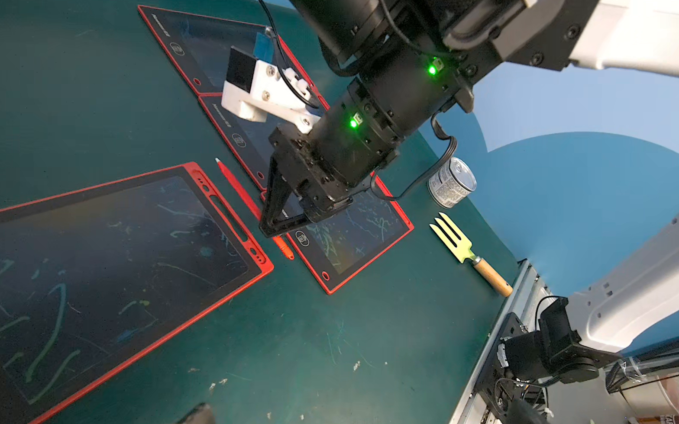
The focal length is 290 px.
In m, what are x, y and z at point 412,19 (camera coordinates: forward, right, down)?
(0.169, 0.042, -0.100)

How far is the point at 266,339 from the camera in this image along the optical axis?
27.5 cm

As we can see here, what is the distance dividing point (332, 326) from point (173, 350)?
149mm

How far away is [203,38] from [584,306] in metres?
0.60

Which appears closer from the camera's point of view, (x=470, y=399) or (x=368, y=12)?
(x=368, y=12)

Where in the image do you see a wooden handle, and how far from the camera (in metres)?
[494, 277], 0.498 metres

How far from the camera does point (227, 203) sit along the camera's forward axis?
1.075 ft

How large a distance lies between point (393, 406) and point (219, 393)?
18.1 cm

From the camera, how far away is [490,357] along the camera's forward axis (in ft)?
1.34

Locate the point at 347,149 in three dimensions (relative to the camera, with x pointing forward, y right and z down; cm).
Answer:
(21.2, 0.7, -4.0)

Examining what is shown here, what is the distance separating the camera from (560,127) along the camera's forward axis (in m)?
0.54

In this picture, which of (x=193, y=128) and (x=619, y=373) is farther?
(x=619, y=373)

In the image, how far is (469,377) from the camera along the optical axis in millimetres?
377

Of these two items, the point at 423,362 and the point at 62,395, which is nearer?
the point at 62,395

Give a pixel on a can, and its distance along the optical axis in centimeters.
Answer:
(451,182), 52.5 centimeters

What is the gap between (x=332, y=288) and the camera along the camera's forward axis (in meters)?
0.34

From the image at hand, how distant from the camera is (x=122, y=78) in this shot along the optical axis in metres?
0.34

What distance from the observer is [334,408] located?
27.2 cm

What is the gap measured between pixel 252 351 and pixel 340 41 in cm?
24.2
